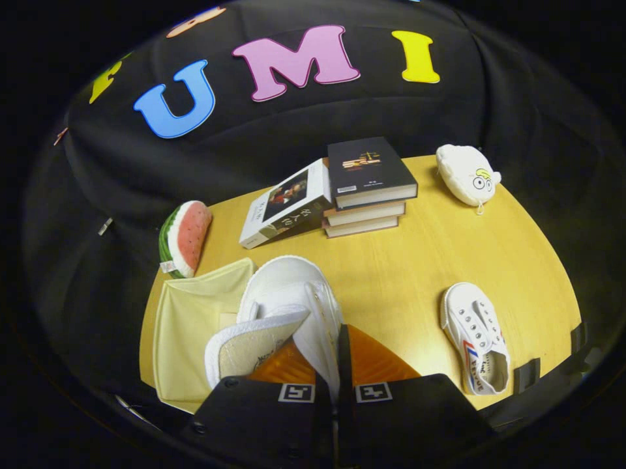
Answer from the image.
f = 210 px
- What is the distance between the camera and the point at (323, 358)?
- 9.0 centimetres.
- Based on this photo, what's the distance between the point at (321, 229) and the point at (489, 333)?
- 42.7 centimetres.
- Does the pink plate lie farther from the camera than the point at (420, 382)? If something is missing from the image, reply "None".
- None
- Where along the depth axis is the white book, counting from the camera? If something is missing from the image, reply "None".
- 45.1 centimetres.
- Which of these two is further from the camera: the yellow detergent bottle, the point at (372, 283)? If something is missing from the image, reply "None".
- None
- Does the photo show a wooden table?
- Yes.
